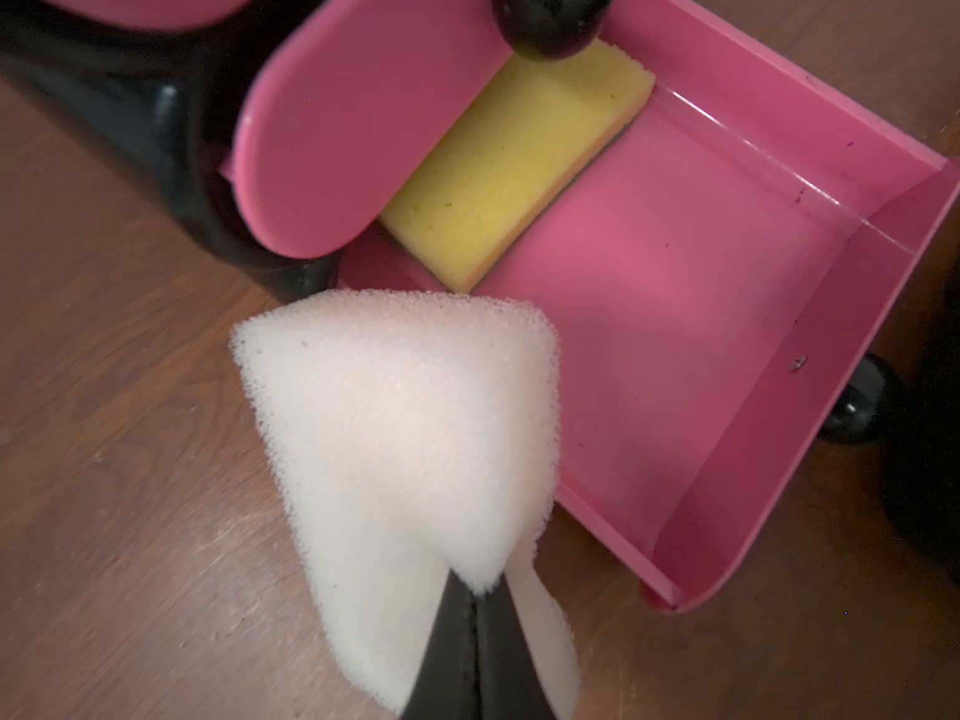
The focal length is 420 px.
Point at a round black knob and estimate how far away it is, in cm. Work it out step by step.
Location: (550, 7)
Endpoints: (494, 15), (604, 15)
Size in the image = 604 - 494 = 110 px
Actual size ~ 2.7 cm
Distance from the camera = focal length * actual size / size in the image = 420 * 2.7 / 110 = 10.3 cm
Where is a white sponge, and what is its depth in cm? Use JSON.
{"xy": [401, 388], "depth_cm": 9.1}
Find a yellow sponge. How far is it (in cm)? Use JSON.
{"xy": [546, 113], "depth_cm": 16.3}
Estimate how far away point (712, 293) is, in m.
0.172
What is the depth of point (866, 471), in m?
0.154
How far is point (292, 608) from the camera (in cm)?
15.4
